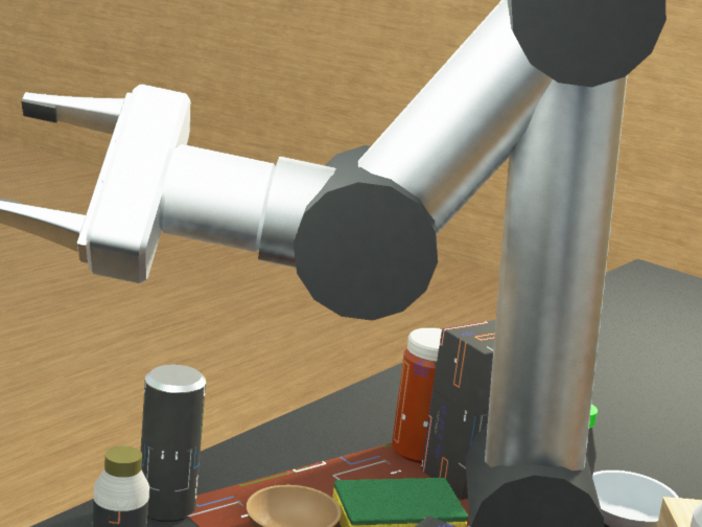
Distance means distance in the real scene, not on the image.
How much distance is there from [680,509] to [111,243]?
1.992ft

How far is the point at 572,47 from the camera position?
764 millimetres

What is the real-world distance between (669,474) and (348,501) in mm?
386

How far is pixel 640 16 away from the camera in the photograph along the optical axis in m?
0.756

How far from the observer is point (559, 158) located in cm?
80.3

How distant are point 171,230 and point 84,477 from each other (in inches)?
78.18

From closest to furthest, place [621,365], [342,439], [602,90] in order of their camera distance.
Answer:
1. [602,90]
2. [342,439]
3. [621,365]

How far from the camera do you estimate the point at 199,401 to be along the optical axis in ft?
3.594

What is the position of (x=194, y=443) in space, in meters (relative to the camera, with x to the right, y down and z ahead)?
(-0.138, 0.159, 1.108)

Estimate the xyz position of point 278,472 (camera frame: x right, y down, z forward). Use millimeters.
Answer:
(-72, 206, 1234)

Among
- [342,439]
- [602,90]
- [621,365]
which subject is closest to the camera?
[602,90]

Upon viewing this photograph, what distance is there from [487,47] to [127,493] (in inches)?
18.91

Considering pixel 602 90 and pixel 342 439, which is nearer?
pixel 602 90

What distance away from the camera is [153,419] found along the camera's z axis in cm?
109.2

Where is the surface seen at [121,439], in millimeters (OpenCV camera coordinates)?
(-529, 407, 2898)

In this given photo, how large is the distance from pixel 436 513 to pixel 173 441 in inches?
9.70

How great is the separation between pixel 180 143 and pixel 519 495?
1.113ft

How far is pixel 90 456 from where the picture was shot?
9.212 feet

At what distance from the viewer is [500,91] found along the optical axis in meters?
0.791

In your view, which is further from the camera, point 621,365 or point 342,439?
point 621,365

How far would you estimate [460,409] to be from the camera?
1206 millimetres

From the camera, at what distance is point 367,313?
82.9cm
